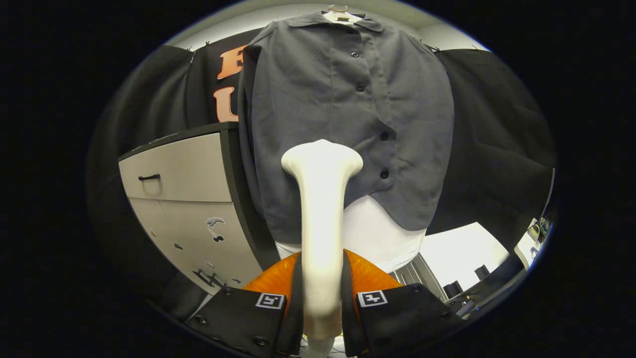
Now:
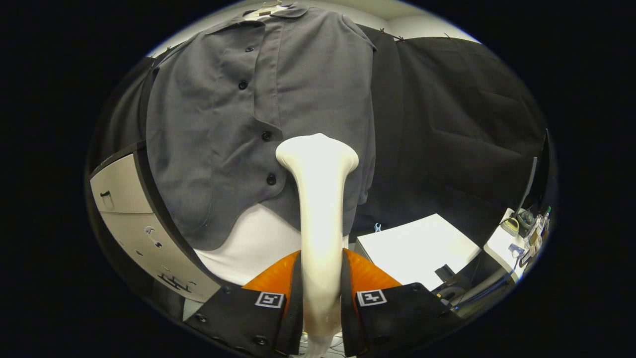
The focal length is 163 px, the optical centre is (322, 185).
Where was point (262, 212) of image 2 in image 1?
[369, 203]
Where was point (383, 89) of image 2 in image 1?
hidden
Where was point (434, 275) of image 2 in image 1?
[473, 274]
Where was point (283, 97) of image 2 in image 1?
[394, 105]
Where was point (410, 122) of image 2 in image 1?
[455, 132]
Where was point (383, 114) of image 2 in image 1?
hidden
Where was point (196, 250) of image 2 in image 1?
[278, 244]
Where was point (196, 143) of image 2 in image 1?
[314, 132]
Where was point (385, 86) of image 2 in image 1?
hidden
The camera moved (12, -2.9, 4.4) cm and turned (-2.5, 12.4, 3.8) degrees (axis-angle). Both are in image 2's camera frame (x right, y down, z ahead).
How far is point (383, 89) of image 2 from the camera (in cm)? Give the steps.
Same point in image 1: hidden, so can't triangulate
Depth: about 85.2 cm
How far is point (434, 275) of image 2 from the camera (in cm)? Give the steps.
Same point in image 1: (473, 274)
Lens distortion: too large to triangulate
Depth: about 39.0 cm
